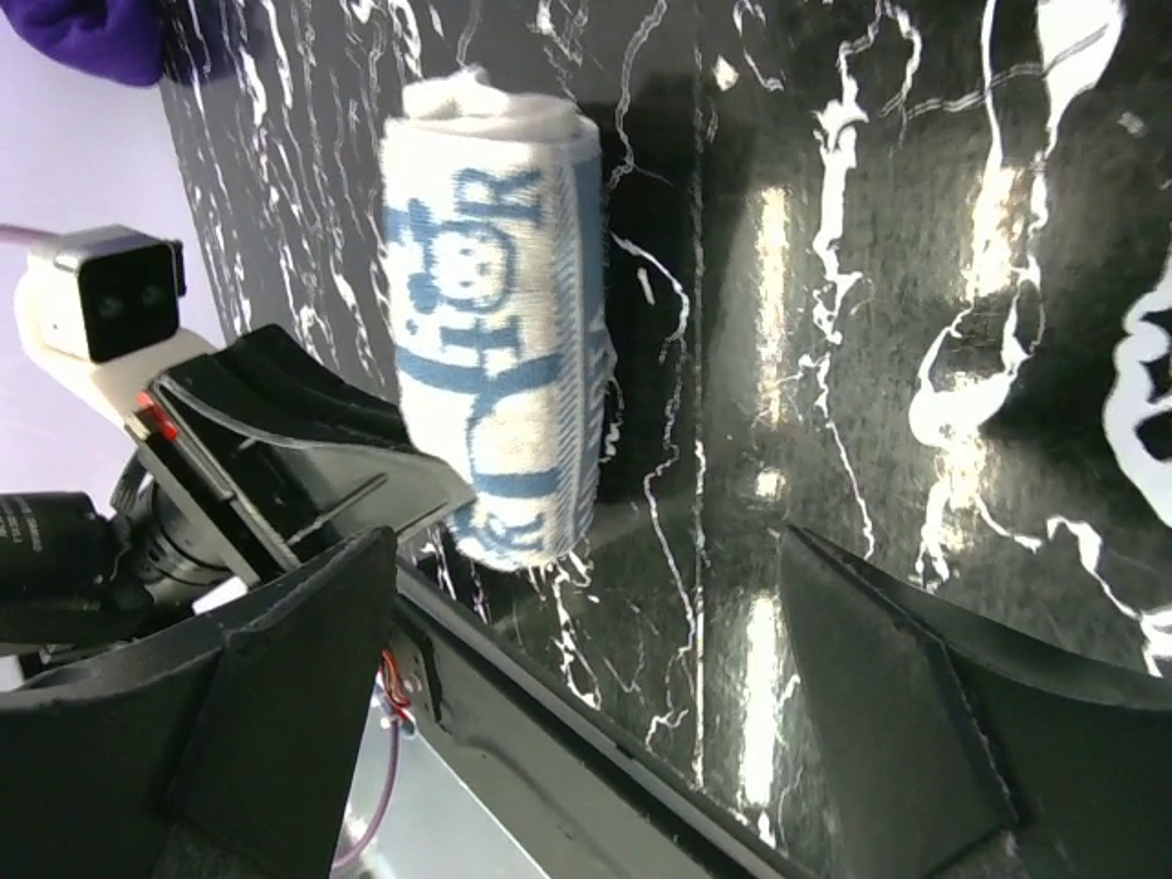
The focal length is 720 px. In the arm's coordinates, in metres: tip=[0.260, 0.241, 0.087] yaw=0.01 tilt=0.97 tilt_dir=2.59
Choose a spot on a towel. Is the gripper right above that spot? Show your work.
Towel: at (489, 169)
Spot straight below the gripper: (815, 442)
Offset right in the image ≈ -0.065 m
Offset up in the image ≈ 0.070 m
Image right, in the arm's axes = (cos(yaw), sin(yaw)) = (cos(0.01), sin(0.01)) = (1.000, 0.010)
Image up, in the arm's axes = (-sin(yaw), cos(yaw)) = (-0.010, 1.000)
Move = offset right * image right + offset up * image up = -0.065 * (1.000, 0.010) + 0.070 * (-0.010, 1.000) = (-0.066, 0.069) m
Target = tip + move = (0.260, 0.241) + (-0.066, 0.069) = (0.194, 0.310) m
Length of the move = sqrt((-0.066)^2 + 0.069^2) = 0.095 m
Lined up (within 0.02 m)? 0.095 >= 0.02, so no
